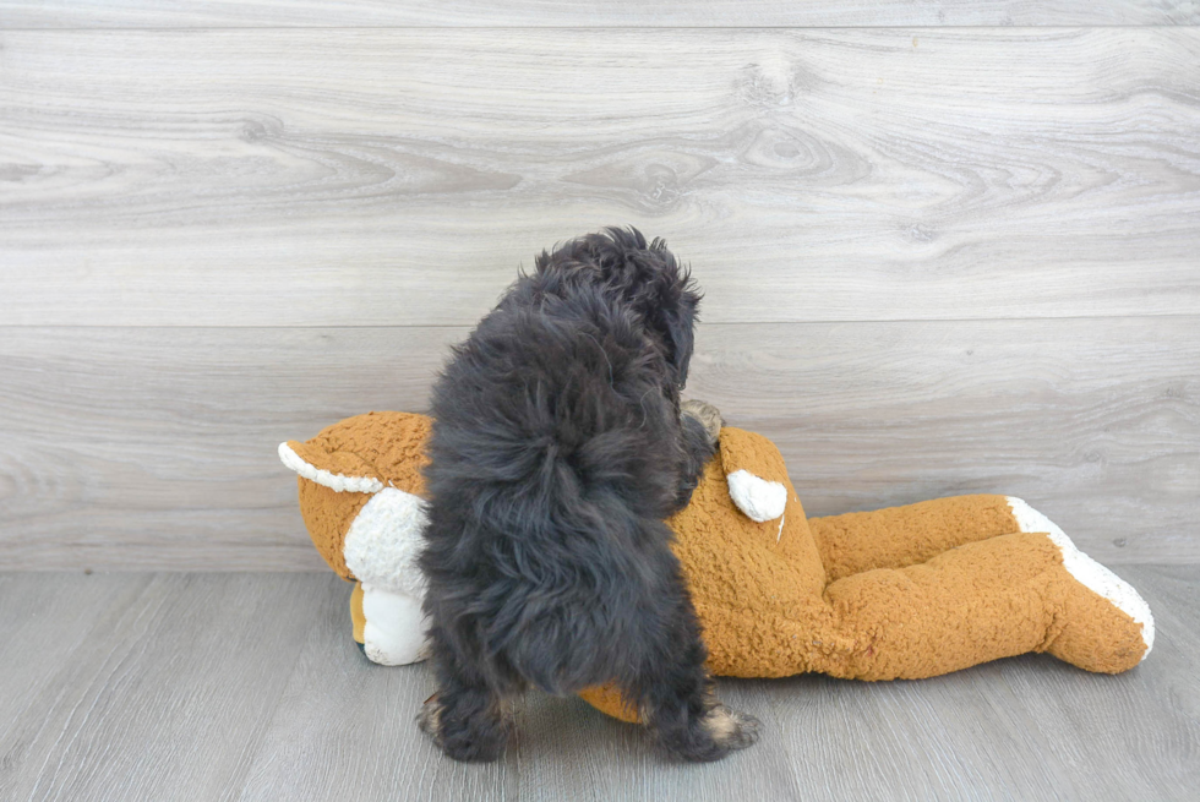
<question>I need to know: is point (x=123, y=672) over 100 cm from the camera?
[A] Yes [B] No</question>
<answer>B</answer>
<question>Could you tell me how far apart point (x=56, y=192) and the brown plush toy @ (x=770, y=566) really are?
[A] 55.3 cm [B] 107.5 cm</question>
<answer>A</answer>
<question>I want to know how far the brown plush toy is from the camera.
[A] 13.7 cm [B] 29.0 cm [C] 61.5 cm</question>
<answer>C</answer>
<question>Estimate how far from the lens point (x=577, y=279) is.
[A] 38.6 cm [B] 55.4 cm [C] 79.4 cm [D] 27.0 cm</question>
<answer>B</answer>
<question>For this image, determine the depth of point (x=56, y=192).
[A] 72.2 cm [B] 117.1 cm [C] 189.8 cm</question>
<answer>A</answer>
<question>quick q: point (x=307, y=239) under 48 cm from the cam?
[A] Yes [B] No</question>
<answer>B</answer>
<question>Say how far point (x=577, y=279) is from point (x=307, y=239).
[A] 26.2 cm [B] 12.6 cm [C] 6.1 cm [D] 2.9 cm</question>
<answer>A</answer>
